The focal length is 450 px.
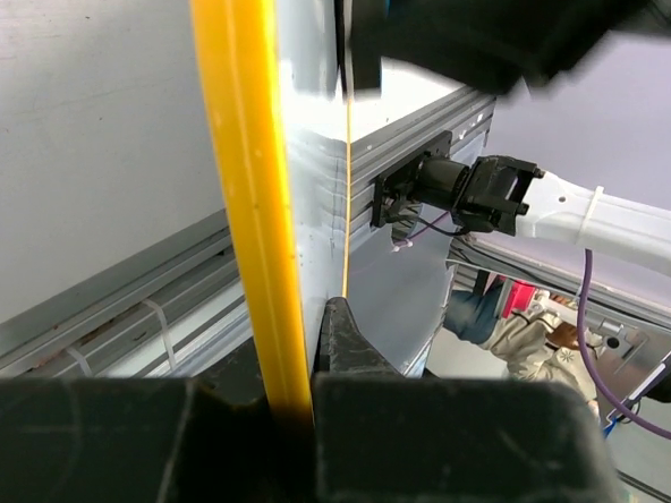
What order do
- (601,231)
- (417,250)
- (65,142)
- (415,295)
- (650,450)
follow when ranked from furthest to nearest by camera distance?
(650,450), (415,295), (417,250), (601,231), (65,142)

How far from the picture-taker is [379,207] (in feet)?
1.721

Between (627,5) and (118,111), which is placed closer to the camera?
(627,5)

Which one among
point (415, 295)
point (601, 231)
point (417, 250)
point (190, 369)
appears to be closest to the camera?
point (190, 369)

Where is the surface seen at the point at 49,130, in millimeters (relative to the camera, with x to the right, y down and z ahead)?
(-130, -55, 199)

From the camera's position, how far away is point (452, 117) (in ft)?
2.074

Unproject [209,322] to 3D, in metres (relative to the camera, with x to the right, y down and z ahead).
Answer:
(-0.099, 0.055, 0.347)

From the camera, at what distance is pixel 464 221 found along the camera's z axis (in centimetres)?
53.2

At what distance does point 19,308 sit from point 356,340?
19.7 centimetres

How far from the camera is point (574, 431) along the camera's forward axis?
1.26 inches

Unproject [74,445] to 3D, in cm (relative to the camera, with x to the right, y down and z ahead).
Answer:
(-1.9, 1.4, 3.1)

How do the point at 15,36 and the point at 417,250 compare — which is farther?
the point at 417,250

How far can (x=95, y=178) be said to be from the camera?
0.226 meters

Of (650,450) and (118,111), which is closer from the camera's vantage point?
(118,111)

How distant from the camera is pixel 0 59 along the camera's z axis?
0.574ft

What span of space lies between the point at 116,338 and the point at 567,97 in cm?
72.1

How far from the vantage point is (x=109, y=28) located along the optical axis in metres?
0.205

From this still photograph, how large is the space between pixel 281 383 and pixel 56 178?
198mm

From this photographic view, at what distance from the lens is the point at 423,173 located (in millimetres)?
560

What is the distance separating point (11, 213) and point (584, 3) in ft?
0.839

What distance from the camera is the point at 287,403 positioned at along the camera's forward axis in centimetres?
6.8

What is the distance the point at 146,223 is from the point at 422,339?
82.4 cm

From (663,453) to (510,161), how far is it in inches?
107.90
